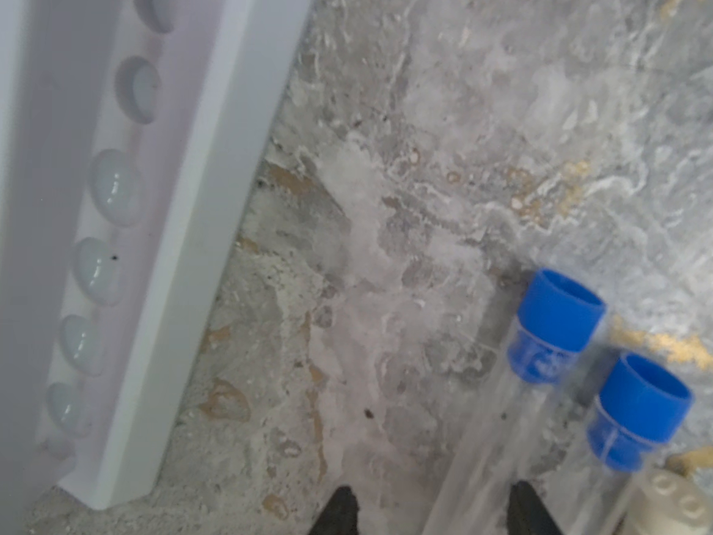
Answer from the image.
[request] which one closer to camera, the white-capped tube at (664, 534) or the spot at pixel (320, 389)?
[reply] white-capped tube at (664, 534)
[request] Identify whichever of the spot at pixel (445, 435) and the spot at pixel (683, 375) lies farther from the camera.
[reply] spot at pixel (445, 435)
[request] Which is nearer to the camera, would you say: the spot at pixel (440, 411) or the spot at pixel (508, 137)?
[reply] spot at pixel (508, 137)
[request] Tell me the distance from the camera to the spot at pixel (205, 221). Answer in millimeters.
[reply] 101
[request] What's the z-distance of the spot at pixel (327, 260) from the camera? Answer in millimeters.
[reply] 104
